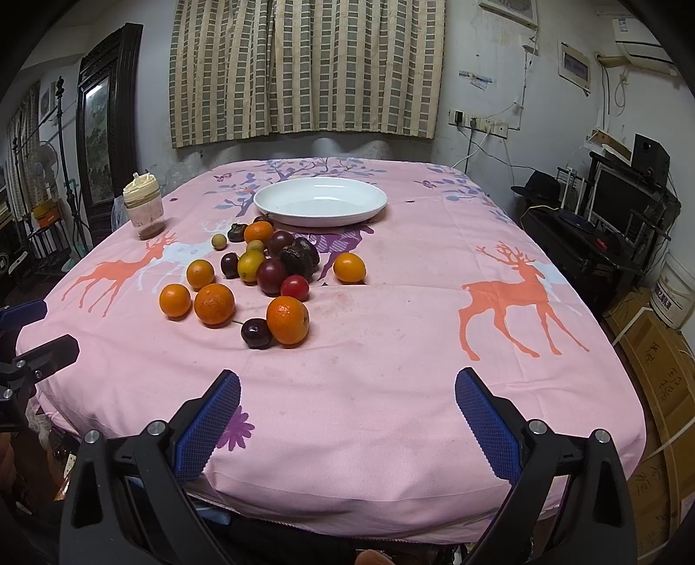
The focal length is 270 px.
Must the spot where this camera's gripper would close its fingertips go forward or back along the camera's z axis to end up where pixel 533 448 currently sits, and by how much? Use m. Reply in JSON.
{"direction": "back", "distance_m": 0.076}

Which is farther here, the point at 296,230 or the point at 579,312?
the point at 296,230

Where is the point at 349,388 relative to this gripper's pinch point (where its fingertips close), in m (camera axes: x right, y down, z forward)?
(-0.001, 0.034, 0.067)

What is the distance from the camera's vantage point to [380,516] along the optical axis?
130 mm

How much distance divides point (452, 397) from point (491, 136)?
4.746 feet

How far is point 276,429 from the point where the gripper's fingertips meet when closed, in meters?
0.08

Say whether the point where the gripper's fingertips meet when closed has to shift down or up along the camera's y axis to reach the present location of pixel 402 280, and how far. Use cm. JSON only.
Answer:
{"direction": "up", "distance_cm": 5.6}

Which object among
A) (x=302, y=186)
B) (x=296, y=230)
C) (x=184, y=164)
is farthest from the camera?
(x=184, y=164)

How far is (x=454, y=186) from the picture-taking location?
0.67 m

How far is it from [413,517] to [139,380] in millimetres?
248

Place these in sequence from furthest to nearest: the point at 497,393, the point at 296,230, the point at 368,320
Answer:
the point at 296,230
the point at 368,320
the point at 497,393

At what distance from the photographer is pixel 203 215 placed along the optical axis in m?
0.49

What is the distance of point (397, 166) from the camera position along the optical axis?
801 millimetres

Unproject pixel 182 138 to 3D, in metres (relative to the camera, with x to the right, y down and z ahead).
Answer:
(-0.951, -0.898, 1.106)

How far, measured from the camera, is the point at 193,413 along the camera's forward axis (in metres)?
0.07

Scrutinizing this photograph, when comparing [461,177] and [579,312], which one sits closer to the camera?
[579,312]

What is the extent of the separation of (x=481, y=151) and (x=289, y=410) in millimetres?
1474

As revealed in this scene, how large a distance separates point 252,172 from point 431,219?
0.56 meters

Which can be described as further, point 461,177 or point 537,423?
point 461,177

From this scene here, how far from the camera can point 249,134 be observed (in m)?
1.04

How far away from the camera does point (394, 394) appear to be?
193 millimetres

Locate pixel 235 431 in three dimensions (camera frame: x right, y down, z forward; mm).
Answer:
(-78, 93, 155)

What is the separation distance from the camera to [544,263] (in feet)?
1.20

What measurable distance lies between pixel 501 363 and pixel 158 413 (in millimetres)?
304

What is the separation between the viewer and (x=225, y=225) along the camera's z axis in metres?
0.45

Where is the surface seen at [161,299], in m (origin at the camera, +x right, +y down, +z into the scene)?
(-0.210, 0.003, 0.247)

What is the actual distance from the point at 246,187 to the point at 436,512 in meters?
0.74
